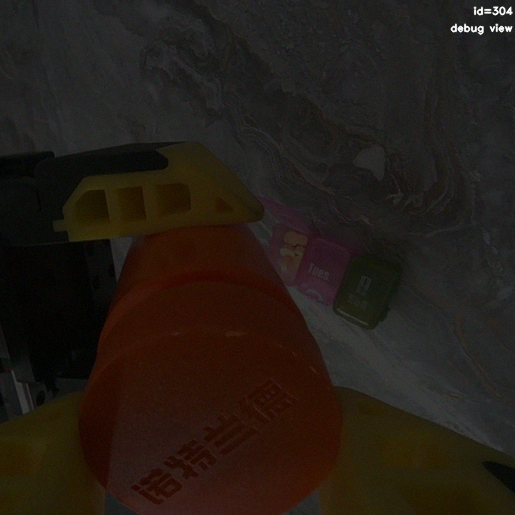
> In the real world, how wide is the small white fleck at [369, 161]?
Approx. 1.8 cm.
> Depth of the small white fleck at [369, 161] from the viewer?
Approx. 26.1 cm.
